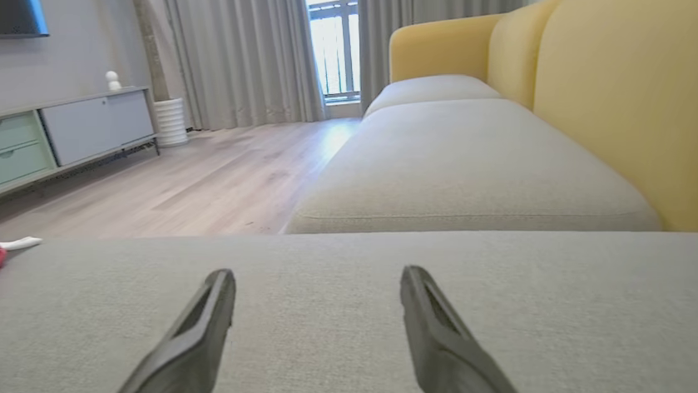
Give the depth of point (x=238, y=201) relative to the camera. (in centimeters) Digits only.

185.3

What is the depth value of point (x=465, y=366) (centimeters)? Digits only.

7.4

Estimate how far from the lens point (x=146, y=25) is. (in centimeters) Digits only.

324.9

